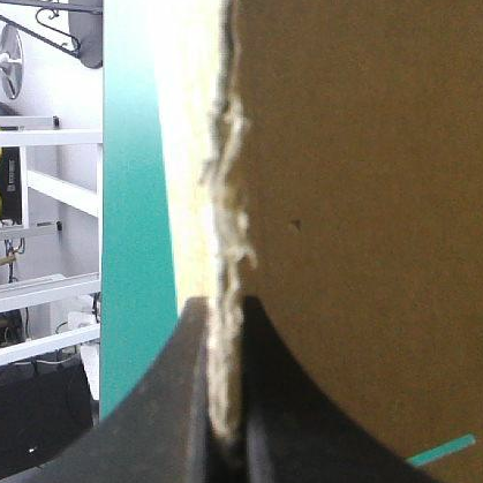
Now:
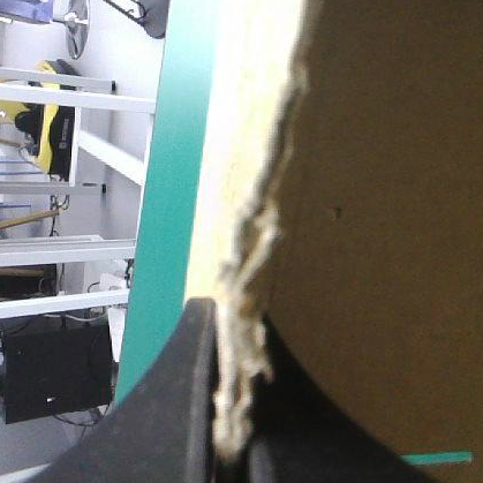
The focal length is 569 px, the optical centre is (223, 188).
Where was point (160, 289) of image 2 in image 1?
[133, 311]
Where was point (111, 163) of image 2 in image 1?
[63, 199]
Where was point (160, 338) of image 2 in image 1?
[140, 359]
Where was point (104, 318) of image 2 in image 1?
[77, 358]
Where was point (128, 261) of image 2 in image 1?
[94, 295]
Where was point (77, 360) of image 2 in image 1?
[55, 404]
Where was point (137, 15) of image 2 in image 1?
[71, 48]
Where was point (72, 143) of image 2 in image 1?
[20, 184]
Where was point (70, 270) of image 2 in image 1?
[35, 314]
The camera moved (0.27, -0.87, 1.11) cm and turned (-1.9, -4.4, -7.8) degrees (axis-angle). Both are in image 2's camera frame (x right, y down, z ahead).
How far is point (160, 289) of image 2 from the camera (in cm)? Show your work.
In image 1: (133, 311)
Lens distortion: small
Corrected for the turn = (133, 311) rotated by (1.9, 4.4, 7.8) degrees = (163, 280)
Disparity in y = 280 - 289 = -9 px, too small to triangulate
Depth: about 58.6 cm
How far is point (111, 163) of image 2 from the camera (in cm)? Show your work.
In image 1: (63, 199)
Lens distortion: small
Corrected for the turn = (63, 199) rotated by (1.9, 4.4, 7.8) degrees = (110, 162)
Disparity in x = 110 - 111 = -1 px, too small to triangulate
Depth: about 265.4 cm
